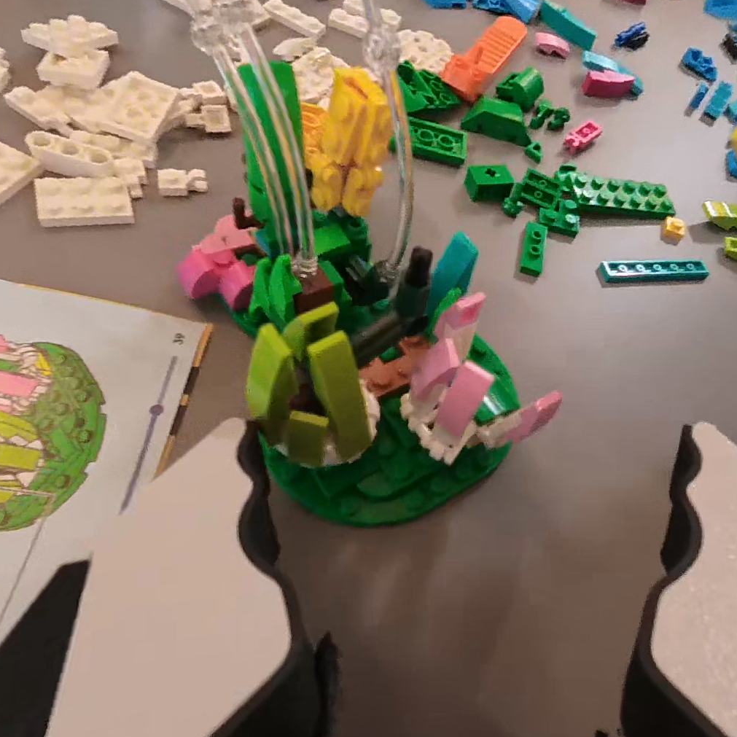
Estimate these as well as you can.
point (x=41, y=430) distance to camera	0.162 m
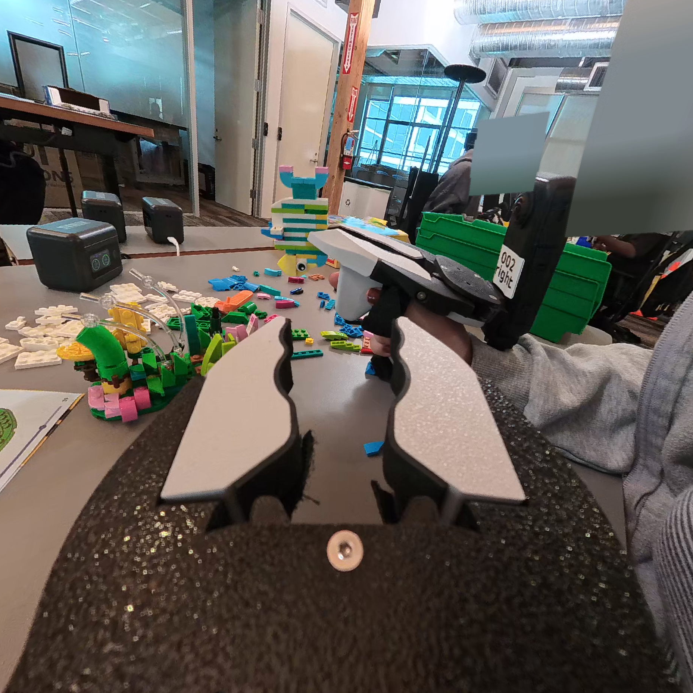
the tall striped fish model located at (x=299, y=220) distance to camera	0.213 m
